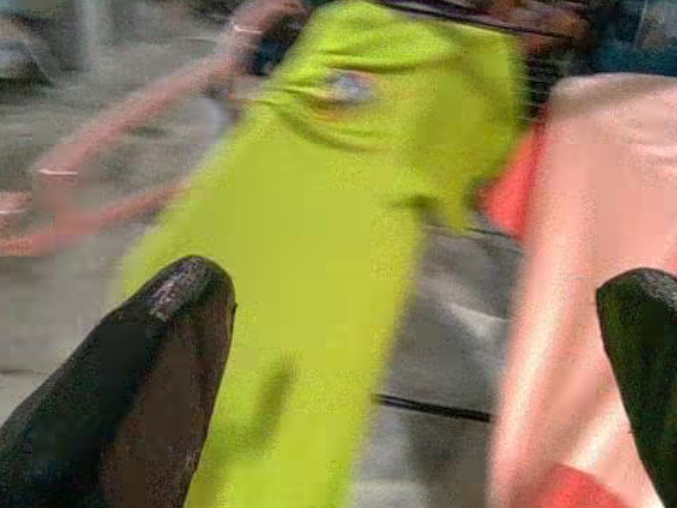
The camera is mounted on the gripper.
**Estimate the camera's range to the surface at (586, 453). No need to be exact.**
Roughly 45 cm.

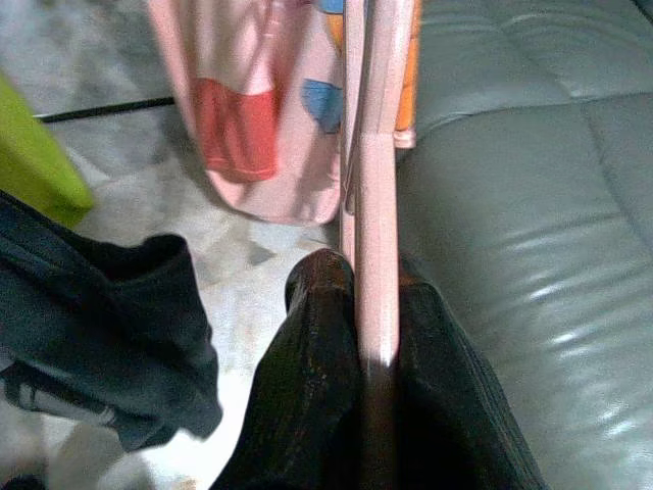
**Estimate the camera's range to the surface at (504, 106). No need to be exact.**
Roughly 48 cm.

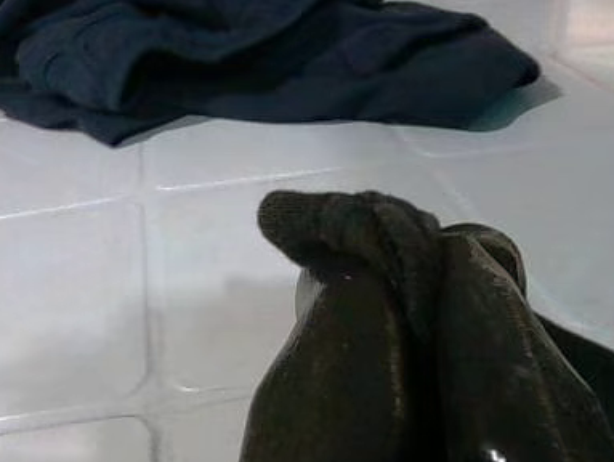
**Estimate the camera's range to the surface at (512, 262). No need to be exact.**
Roughly 9 cm.

